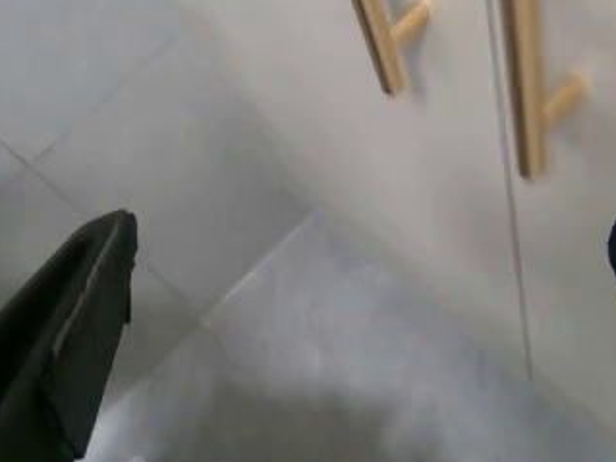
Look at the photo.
- Give me the depth of the point at (x=170, y=145).
(A) 0.75 m
(B) 1.34 m
- (A) 0.75 m
- The point at (x=26, y=144) is how far from the point at (x=170, y=145)?
(A) 0.11 m
(B) 0.16 m
- (B) 0.16 m
- Estimate depth: the point at (x=194, y=441).
(A) 0.90 m
(B) 1.83 m
(C) 0.45 m
- (A) 0.90 m
